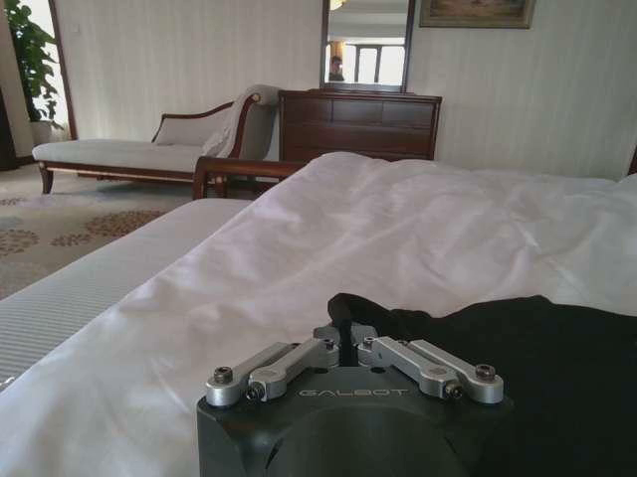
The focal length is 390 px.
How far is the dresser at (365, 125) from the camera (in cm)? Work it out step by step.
True span ≈ 114.5 cm
Opposite edges: (280, 125), (437, 125)
Apparent span = 437 - 280 = 157 px
Depth = focal length · true span / apparent span = 390 · 114.5 / 157 = 284.4 cm
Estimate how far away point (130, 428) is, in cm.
21.2
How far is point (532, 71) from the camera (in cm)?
297.7
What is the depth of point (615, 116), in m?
2.99
